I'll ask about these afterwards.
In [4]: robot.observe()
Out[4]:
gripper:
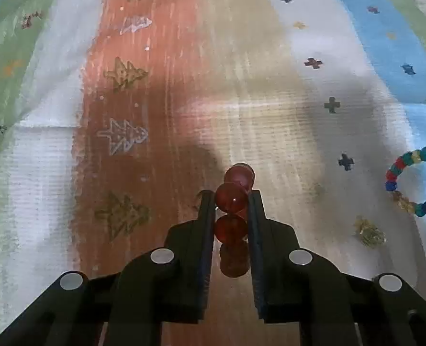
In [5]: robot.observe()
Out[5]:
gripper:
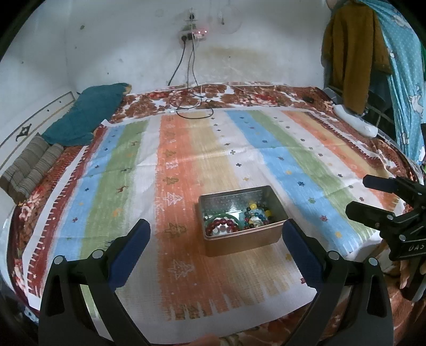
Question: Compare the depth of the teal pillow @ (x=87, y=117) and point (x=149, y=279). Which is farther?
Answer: the teal pillow @ (x=87, y=117)

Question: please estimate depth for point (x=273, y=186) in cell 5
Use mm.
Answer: 393 mm

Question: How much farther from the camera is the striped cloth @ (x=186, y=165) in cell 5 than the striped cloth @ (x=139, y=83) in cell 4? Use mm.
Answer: 200 mm

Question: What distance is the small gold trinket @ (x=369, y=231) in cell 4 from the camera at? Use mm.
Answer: 221 mm

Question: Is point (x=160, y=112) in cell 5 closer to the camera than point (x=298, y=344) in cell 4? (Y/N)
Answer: N

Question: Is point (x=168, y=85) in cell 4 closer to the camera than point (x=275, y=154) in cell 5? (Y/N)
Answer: Y

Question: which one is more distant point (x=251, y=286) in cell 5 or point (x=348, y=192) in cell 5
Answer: point (x=348, y=192) in cell 5

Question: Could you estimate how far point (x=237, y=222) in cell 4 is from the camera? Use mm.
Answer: 114 mm

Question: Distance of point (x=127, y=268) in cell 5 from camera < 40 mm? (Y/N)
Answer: N

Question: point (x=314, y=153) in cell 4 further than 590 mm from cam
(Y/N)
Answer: N

